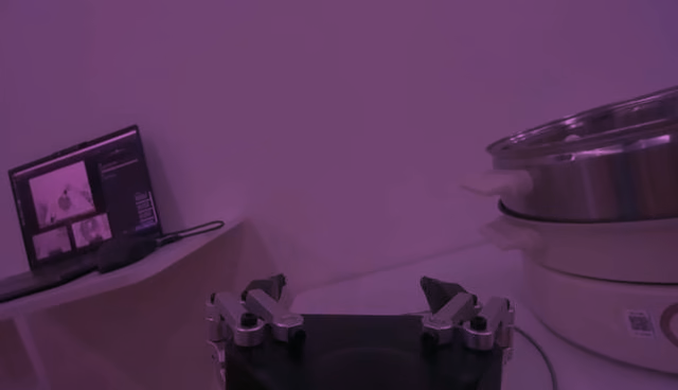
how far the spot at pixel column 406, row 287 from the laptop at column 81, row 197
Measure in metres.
0.785

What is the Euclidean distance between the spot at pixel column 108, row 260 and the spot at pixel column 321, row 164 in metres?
0.419

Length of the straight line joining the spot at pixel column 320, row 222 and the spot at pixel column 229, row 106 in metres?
0.325

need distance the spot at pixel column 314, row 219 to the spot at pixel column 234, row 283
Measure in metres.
0.252

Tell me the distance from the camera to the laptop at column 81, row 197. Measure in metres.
0.828

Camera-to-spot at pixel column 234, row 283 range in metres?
0.823

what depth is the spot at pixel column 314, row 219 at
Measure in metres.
0.770

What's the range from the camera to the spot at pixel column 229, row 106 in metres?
0.769

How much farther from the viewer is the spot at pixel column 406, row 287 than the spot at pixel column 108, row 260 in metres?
0.105

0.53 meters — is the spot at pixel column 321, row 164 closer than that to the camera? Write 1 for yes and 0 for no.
0

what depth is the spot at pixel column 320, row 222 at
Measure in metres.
0.768

